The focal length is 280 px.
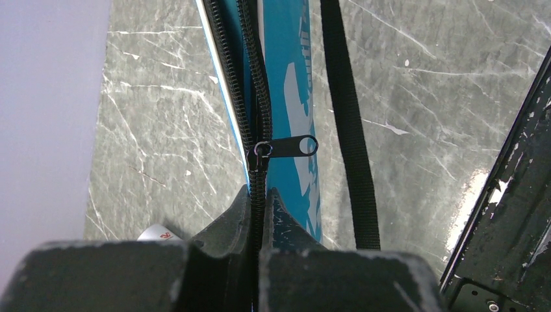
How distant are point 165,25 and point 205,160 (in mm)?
258

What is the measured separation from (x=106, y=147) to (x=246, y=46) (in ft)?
2.003

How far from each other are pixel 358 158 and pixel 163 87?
1.439 ft

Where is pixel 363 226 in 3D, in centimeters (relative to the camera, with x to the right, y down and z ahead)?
(6.7, 5.2, 21.1)

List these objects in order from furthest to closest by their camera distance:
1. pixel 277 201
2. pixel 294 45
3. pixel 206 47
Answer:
pixel 206 47
pixel 294 45
pixel 277 201

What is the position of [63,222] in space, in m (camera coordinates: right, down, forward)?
(-0.480, 0.147, 0.630)

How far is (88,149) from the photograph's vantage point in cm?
62.2

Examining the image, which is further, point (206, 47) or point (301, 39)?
point (206, 47)

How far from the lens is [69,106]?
0.560 metres

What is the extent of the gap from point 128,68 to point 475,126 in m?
0.597

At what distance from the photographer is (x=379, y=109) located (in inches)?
14.90

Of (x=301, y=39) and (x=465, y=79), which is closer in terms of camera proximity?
(x=301, y=39)

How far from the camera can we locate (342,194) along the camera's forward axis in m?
0.410

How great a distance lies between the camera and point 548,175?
313 millimetres

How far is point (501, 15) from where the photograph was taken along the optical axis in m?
0.316

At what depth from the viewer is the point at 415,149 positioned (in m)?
0.366

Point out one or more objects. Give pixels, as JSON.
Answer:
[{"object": "black strap", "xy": [347, 130]}]

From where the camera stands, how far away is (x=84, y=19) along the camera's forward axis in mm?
531
